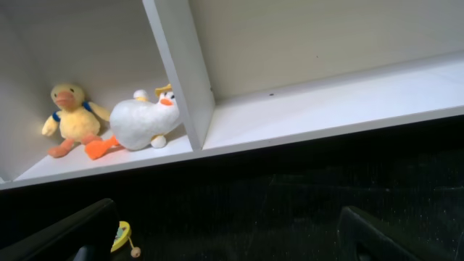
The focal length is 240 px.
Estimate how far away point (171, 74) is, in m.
0.280
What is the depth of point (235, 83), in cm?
47.9
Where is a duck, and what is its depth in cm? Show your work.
Location: (75, 119)
Edge pixels: (69, 151), (83, 91)
Size in the image = √((83 − 69)² + (151 − 91)²) = 62 px
Physical size ≈ 11.3 cm
Depth = focal length × physical size ÷ size in the image = 240 × 11.3 ÷ 62 = 43.7 cm
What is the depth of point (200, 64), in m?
0.408
